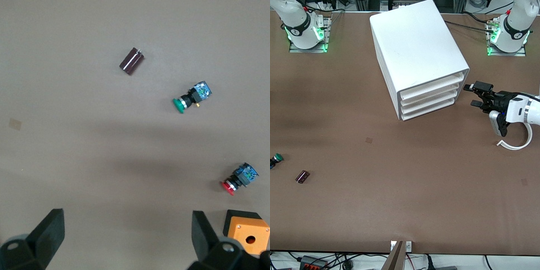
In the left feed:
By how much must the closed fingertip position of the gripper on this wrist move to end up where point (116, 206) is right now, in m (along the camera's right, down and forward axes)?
(-0.042, 0.121, 0.392)

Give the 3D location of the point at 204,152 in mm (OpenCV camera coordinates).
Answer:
(165, 41, 508)

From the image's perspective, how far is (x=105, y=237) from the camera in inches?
22.69

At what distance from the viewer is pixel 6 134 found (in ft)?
1.790

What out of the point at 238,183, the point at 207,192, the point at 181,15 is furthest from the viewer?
the point at 207,192

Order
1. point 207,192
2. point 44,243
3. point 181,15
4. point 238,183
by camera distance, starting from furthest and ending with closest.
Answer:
point 207,192 > point 238,183 > point 181,15 > point 44,243

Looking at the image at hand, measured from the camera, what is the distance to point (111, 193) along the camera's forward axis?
0.550 meters

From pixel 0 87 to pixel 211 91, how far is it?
0.491 meters

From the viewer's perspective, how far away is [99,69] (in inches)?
19.46

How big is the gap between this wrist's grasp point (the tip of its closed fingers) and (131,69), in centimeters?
36.7

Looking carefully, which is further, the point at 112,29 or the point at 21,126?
the point at 21,126

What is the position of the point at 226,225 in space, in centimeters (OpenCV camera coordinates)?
(22.7, 22.6, 53.1)

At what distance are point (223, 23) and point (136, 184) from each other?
41.4cm

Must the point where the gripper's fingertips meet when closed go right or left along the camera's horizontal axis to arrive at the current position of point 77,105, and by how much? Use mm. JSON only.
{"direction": "left", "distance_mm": 131}

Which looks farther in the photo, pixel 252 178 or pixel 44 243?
pixel 252 178

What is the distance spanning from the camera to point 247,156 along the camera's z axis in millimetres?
501

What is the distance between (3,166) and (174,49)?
1.657 ft

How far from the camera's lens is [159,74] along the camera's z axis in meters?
0.484

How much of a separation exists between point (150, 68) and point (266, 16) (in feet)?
0.871

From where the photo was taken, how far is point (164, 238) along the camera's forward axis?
1.842 feet

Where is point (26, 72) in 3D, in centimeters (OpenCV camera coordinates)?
(-25.1, -14.5, 51.1)

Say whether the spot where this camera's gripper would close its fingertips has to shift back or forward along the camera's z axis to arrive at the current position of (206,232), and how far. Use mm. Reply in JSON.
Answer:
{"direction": "back", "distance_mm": 47}

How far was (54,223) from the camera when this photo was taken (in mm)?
136

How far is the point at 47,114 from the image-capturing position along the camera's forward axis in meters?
0.526

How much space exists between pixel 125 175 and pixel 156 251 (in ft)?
0.747

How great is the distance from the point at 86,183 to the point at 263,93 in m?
0.467
